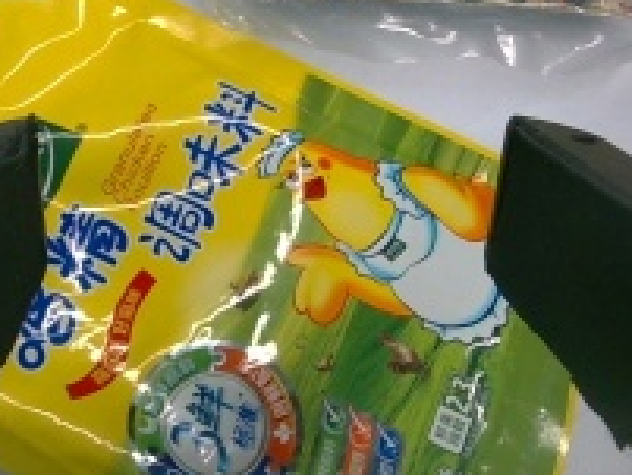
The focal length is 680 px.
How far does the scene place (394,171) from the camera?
0.20 m

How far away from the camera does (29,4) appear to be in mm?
202

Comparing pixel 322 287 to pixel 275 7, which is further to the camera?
pixel 275 7

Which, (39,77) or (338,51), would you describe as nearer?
(39,77)

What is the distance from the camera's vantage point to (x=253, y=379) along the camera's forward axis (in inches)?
6.63

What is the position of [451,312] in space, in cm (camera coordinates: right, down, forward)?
(3.4, 1.9, 18.4)

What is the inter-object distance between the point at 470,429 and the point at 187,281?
0.08 metres

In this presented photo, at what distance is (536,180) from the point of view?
0.10 meters

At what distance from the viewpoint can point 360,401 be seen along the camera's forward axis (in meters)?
0.17

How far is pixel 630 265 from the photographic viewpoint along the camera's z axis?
86 mm

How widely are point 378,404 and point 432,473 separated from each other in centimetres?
1.9

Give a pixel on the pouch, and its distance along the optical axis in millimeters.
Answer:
(221,303), 176 millimeters

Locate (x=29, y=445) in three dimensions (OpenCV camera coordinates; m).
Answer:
(-0.067, 0.049, 0.156)

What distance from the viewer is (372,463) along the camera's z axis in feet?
0.54

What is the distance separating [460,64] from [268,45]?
7.1cm

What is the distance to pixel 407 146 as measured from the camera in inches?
8.25

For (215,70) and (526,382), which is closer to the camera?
(526,382)

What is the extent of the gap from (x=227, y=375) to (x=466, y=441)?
5.9 centimetres
